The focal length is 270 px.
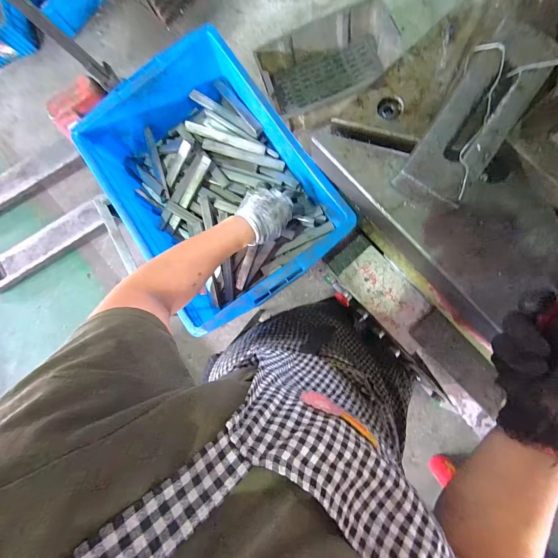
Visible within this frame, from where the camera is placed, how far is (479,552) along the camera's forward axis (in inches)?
10.90

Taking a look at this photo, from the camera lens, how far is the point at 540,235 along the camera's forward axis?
0.36m

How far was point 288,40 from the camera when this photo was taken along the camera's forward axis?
128.6 cm

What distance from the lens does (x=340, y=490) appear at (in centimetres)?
18.1

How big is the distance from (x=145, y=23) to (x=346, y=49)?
116.6cm

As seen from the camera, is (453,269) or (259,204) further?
(259,204)

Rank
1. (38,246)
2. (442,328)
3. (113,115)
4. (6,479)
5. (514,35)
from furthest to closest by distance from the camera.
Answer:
(38,246) > (113,115) > (442,328) > (514,35) > (6,479)

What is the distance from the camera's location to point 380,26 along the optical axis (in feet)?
4.18

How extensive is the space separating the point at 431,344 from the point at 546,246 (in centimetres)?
23.0

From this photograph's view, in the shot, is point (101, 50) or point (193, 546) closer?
point (193, 546)

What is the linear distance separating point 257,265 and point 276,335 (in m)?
0.15

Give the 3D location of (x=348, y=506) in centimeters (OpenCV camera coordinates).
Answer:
(4.8, 15.6, 18.2)

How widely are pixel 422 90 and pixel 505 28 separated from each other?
100 millimetres

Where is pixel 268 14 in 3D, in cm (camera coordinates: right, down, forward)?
(-6.0, -147.2, 147.8)

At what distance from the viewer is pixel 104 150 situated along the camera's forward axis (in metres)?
0.57

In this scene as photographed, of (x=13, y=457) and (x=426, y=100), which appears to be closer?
(x=13, y=457)

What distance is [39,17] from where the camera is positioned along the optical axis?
820mm

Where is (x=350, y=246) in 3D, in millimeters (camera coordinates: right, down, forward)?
(146, -67, 537)

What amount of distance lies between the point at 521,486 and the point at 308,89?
1.61 metres

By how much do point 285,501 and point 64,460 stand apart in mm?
127

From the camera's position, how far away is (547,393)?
10.33 inches

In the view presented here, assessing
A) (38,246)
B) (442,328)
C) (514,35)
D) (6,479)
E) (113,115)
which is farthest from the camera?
(38,246)

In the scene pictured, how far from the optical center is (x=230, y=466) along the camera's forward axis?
0.522ft
